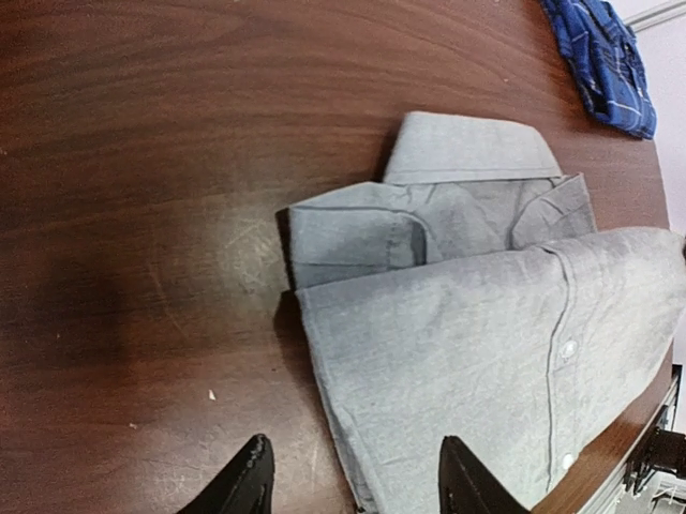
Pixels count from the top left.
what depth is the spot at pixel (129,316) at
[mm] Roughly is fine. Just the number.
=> 127
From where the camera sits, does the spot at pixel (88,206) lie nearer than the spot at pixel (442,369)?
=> Yes.
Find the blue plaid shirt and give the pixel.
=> (606,59)
